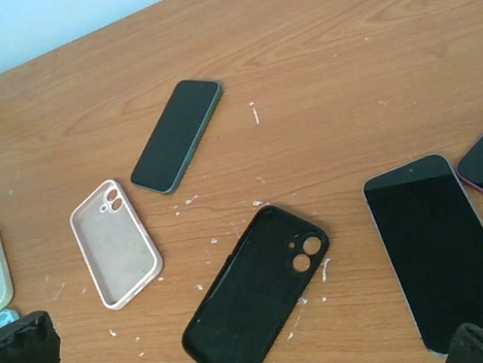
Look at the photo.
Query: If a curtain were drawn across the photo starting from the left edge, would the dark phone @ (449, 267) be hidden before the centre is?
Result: no
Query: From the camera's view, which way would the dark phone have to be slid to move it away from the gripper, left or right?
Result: right
